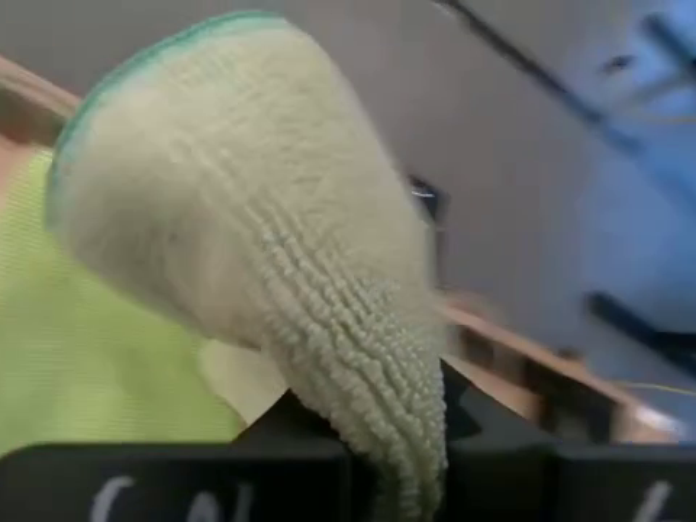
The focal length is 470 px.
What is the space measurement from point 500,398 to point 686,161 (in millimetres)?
2270

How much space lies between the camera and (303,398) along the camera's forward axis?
6.5 centimetres

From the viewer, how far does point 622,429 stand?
39.4cm

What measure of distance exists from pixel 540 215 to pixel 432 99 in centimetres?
54.0

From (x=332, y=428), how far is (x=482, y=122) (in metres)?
1.628

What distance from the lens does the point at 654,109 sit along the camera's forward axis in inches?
80.45

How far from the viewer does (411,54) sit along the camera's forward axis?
145.9cm

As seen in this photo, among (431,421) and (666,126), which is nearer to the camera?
(431,421)

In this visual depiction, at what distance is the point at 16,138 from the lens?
232 mm

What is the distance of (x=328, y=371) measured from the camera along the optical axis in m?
0.067

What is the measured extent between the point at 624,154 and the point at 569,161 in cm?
33.6

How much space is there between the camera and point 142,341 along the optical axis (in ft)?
0.684

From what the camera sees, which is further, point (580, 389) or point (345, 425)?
point (580, 389)

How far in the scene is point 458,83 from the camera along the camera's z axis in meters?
1.534

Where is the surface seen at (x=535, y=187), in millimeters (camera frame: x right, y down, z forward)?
(637, -249, 1626)

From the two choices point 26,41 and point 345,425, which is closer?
point 345,425

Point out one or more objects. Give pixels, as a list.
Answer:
- sage towel [366,392]

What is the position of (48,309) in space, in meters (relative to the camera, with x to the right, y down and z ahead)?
(-0.125, 0.020, 0.190)
